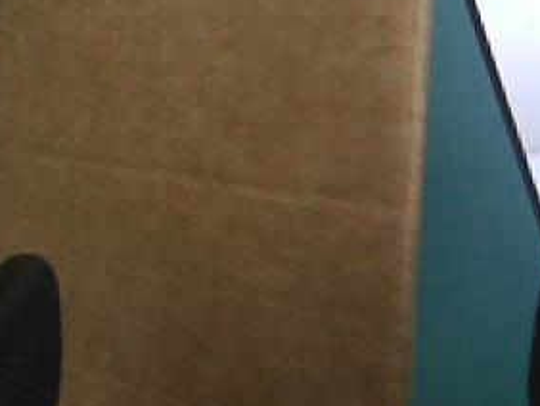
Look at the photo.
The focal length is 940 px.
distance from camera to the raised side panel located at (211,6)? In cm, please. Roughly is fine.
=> The depth is 16cm.
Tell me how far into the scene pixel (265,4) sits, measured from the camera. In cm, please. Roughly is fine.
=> Roughly 16cm from the viewpoint.
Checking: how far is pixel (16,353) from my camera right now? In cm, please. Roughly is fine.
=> I'd estimate 11cm.
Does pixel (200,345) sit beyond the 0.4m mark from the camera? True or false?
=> false
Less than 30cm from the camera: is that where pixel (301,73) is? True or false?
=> true
